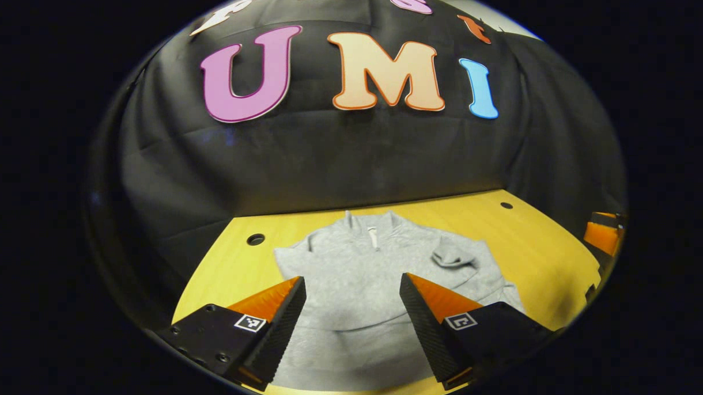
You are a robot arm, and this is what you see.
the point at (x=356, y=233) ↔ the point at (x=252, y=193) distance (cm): 33.1
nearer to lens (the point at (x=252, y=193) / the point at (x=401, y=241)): point at (x=401, y=241)
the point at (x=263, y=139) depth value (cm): 42.0
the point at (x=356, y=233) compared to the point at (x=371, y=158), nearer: point at (x=356, y=233)
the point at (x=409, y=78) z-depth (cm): 38.8
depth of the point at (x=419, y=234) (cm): 36.9
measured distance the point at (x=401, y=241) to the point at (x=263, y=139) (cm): 43.5
